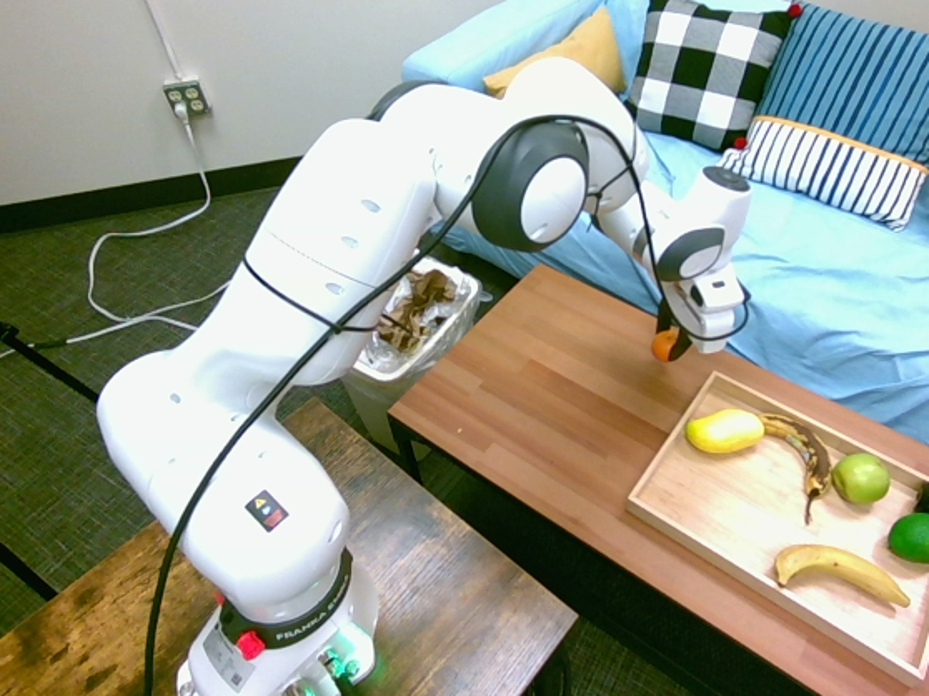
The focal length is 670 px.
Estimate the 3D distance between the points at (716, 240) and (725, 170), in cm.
10.3
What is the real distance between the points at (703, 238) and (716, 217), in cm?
3.9
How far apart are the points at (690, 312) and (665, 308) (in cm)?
9.5
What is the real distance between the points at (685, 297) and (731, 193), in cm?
20.7
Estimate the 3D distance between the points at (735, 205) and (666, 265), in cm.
12.2
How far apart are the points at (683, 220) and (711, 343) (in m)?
0.22
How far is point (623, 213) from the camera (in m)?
0.69
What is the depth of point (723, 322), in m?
0.97
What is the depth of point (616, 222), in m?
0.71
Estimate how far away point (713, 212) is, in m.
0.87
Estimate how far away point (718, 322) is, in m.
0.97
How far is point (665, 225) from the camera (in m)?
0.87
